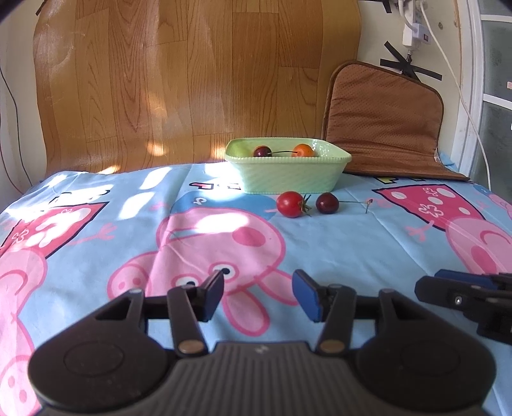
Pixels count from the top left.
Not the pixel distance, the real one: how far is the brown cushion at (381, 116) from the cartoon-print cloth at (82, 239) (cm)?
approx 61.2 cm

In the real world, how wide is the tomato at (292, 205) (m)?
Something like 0.031 m.

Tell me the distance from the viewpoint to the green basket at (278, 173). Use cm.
About 29.7 cm from the camera.

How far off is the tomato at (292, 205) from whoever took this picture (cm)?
Approximately 25.0 cm.

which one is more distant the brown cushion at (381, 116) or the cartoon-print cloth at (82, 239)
The brown cushion, by depth.

